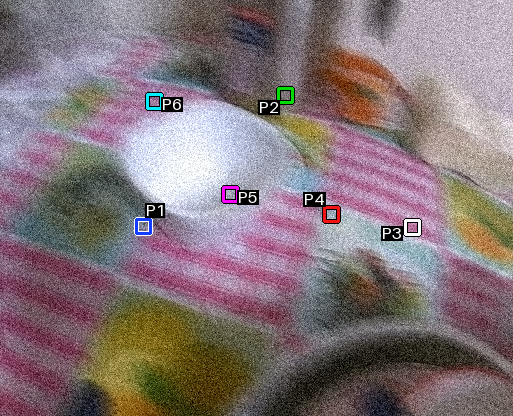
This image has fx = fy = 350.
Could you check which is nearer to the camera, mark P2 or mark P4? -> mark P4
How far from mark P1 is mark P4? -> 154 mm
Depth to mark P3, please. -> 304 mm
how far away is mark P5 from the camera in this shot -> 294 mm
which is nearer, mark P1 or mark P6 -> mark P1
